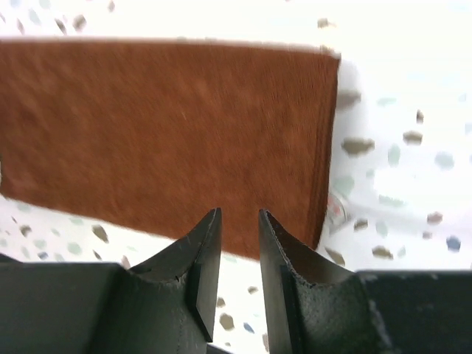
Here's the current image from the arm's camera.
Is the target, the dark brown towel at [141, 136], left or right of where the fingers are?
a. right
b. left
b

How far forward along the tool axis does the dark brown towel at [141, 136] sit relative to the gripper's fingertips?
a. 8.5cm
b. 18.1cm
a

